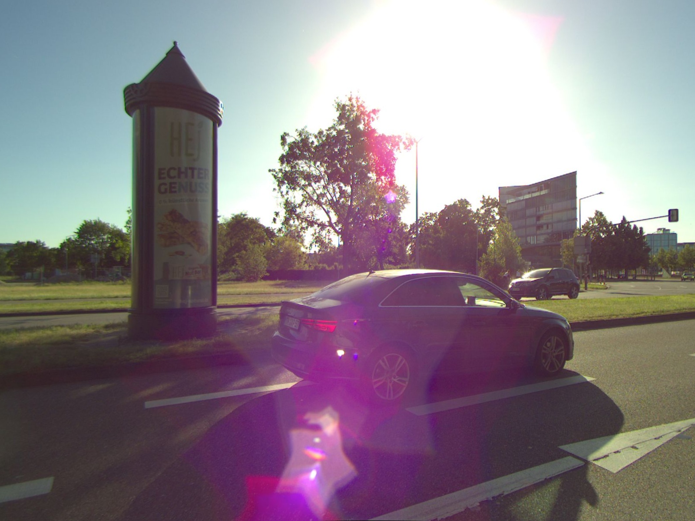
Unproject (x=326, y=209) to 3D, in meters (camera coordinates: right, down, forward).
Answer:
(-1.15, -2.76, 24.34)

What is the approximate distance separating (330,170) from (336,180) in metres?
0.77

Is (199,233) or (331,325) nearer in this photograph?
(331,325)

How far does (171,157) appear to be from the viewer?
778 cm

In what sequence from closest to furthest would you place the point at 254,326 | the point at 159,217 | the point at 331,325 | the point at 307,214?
the point at 254,326, the point at 331,325, the point at 159,217, the point at 307,214

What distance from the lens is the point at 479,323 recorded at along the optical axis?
16.8 ft

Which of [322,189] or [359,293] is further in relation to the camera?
[322,189]

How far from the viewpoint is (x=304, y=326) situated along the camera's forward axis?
13.5 ft

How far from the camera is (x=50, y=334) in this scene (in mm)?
7487

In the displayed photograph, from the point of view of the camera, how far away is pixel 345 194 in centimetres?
2462

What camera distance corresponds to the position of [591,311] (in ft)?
36.8

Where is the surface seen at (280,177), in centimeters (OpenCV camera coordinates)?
(-355, -425, 2314)

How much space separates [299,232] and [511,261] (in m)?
27.8

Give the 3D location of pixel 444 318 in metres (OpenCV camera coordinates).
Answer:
(1.11, 0.65, 4.83)

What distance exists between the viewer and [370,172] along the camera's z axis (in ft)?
85.9

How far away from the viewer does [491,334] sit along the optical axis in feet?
17.0

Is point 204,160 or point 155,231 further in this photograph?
point 204,160

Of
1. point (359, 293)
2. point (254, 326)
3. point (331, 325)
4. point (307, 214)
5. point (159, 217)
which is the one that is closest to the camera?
point (254, 326)

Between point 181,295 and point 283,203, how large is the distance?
1854 cm

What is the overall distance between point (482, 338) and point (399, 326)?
1280mm

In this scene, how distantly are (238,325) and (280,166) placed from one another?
21.6 metres

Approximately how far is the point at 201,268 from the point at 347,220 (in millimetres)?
17009

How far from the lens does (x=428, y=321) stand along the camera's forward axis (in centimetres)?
463
